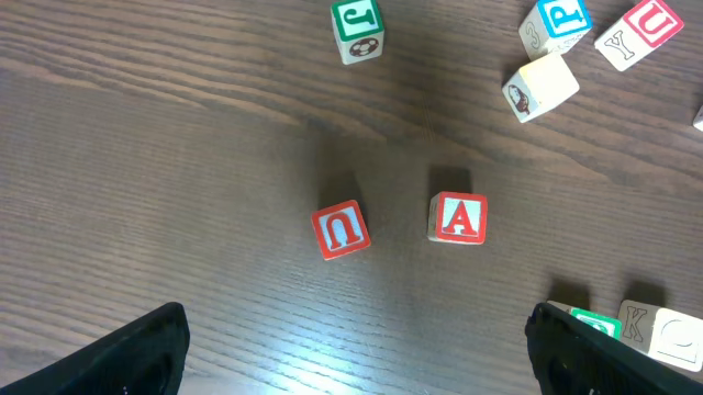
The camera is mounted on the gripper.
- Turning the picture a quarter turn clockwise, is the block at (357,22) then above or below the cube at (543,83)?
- above
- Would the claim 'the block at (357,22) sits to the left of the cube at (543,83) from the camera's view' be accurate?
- yes
